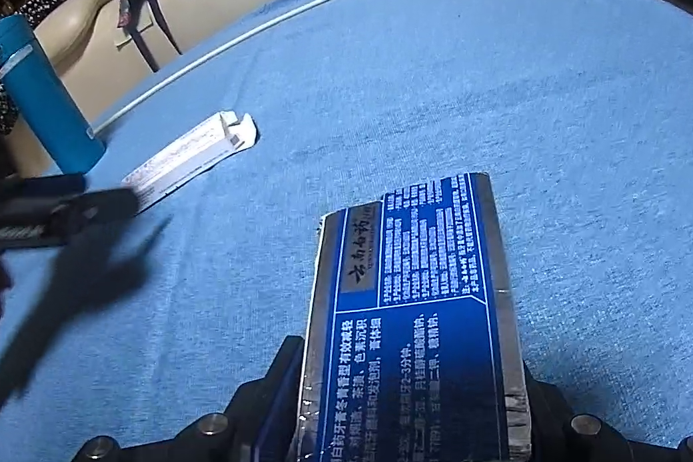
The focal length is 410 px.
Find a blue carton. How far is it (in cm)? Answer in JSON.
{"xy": [414, 393], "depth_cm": 8.9}
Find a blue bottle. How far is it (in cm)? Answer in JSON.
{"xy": [81, 147], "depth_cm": 36.7}
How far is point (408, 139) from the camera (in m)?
0.228
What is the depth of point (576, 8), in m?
0.319
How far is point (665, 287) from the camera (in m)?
0.126
